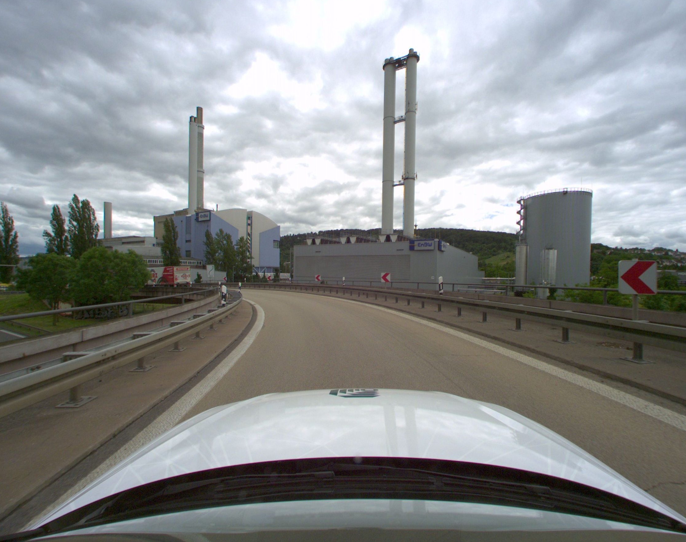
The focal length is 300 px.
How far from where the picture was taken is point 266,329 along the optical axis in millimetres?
9280

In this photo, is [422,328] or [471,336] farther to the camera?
[422,328]

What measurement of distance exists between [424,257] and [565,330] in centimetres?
5458

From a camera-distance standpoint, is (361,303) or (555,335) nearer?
(555,335)

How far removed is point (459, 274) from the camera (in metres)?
77.6

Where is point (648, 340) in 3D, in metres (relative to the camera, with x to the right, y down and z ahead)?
(4.19, 0.94, 3.97)

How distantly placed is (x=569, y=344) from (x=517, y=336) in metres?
1.02

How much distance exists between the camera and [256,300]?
22.3m

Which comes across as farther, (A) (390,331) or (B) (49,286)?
(B) (49,286)

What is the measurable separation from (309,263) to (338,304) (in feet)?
192

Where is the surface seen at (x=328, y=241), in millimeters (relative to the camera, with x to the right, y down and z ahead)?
(-3656, -7505, 76710)

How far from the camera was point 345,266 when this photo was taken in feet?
225

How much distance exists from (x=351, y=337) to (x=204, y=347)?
3352mm

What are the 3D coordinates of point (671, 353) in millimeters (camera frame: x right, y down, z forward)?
(5182, 1280, 4555)

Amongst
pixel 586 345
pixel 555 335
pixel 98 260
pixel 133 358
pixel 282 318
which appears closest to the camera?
pixel 133 358

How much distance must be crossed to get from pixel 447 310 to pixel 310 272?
63.7 m

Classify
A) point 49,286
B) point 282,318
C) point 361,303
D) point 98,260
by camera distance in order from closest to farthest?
point 282,318
point 361,303
point 98,260
point 49,286

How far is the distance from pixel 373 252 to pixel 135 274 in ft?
141

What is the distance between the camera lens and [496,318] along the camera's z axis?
8.66m

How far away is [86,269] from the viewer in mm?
33684

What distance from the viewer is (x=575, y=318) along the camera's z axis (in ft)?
16.9

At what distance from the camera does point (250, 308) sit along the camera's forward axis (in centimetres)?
1622

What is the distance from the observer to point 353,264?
67383mm
